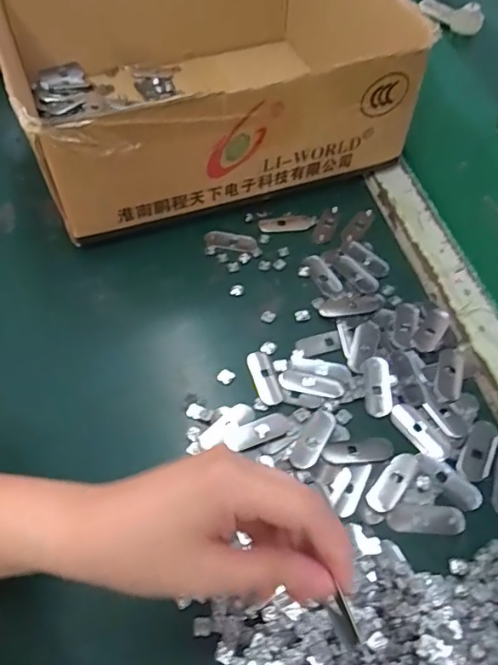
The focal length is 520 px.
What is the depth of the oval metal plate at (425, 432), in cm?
38.7
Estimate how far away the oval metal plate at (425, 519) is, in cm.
34.9
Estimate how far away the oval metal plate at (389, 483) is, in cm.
36.3
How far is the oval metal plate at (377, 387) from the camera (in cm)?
40.8
